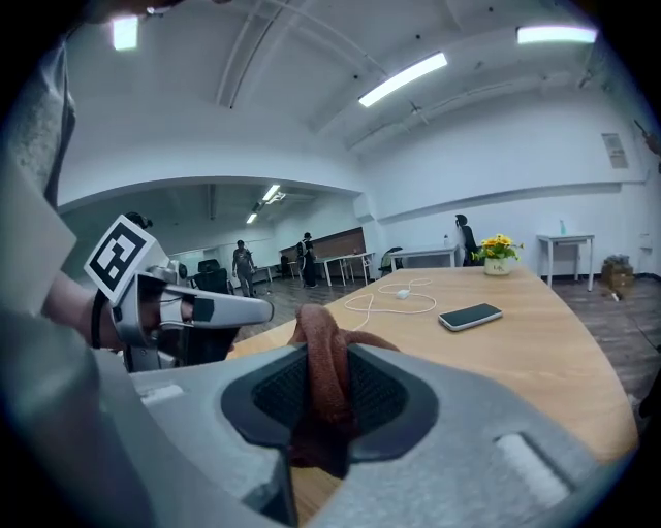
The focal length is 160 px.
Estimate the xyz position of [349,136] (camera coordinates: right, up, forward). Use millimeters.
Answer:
(349, 2734, 2736)

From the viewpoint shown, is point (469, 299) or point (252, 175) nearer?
point (469, 299)

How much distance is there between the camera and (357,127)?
8.049 feet

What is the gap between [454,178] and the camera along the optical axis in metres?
2.061

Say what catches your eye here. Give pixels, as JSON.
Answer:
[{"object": "cloth", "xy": [321, 356]}]

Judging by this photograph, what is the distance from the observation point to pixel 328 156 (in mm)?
2629

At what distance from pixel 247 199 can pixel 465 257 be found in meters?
6.196

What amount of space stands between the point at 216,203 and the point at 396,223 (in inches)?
220.46

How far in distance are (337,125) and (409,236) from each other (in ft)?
8.620

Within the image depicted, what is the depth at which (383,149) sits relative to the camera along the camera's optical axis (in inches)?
109.22

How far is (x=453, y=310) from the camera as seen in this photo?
1.211 feet

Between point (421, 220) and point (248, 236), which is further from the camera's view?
point (248, 236)

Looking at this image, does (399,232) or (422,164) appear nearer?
(422,164)

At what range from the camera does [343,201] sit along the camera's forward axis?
4.003m

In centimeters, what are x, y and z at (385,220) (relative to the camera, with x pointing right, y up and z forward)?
(118.2, 102.3, 332.8)

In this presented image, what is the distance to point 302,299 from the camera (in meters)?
3.365

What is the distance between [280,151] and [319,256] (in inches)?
139.25

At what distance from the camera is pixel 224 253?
17.782 ft
